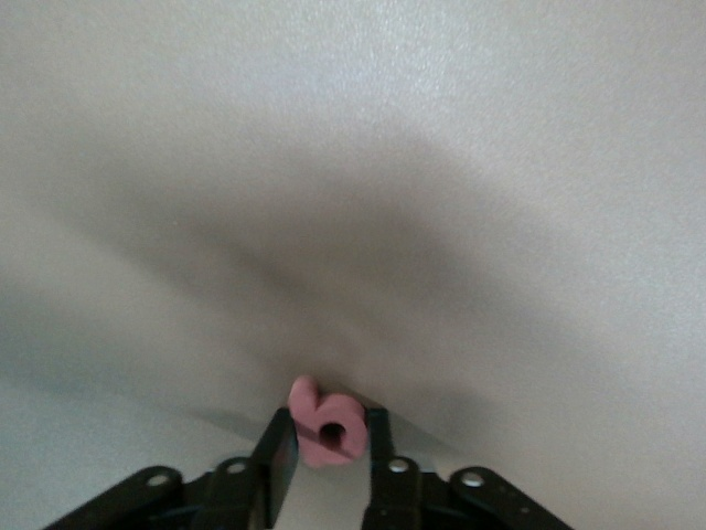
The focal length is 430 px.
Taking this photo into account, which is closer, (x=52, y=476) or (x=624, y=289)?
(x=624, y=289)

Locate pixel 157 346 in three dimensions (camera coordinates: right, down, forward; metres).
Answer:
(-0.068, 0.026, 0.144)

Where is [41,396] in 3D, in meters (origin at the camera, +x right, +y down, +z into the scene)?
(-0.112, 0.045, 0.151)

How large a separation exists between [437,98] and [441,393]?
97 mm

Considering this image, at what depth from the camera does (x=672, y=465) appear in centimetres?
16.1

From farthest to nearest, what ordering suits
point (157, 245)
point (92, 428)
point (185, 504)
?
point (92, 428)
point (157, 245)
point (185, 504)

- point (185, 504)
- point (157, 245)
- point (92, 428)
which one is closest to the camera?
point (185, 504)

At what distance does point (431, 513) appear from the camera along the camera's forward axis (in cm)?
10.6

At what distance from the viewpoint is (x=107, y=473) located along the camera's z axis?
0.529ft

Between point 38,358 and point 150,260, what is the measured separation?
0.186ft

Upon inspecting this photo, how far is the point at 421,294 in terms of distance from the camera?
0.455ft

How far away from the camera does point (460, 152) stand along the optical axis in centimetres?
12.5

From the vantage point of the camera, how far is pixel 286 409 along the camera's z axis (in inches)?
6.06

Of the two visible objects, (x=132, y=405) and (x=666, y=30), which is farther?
(x=132, y=405)

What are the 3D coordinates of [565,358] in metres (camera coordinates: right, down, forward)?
(0.072, 0.030, 0.146)

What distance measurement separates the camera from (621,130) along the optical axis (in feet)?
0.403

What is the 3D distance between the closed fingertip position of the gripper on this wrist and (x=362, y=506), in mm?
33

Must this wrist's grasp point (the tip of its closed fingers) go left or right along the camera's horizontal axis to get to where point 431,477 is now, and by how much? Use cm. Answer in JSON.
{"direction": "right", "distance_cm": 3.2}

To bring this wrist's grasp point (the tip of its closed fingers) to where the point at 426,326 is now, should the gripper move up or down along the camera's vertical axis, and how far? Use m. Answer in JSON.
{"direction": "up", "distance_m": 0.043}

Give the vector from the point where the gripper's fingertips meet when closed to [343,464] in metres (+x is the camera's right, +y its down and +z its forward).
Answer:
(0.006, 0.011, -0.004)

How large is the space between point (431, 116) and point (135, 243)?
9.8 cm

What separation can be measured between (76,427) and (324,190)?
12.6 centimetres

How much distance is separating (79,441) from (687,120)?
227mm

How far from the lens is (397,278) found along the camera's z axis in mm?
137

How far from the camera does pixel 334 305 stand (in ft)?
0.459

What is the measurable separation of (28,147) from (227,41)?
0.067m
